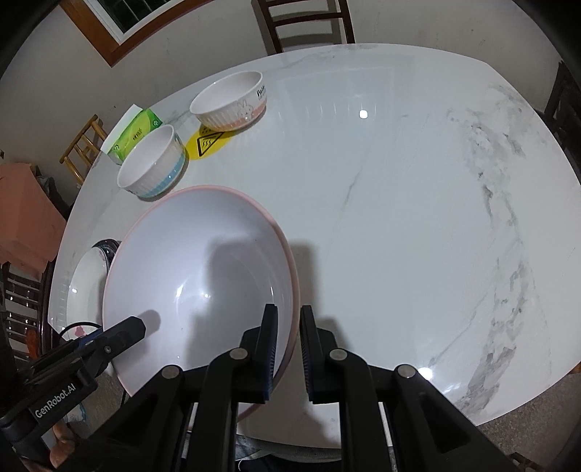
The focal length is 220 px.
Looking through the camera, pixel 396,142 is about 21.3 cm away.
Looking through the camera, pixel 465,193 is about 17.0 cm away.
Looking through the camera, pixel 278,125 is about 27.0 cm away.
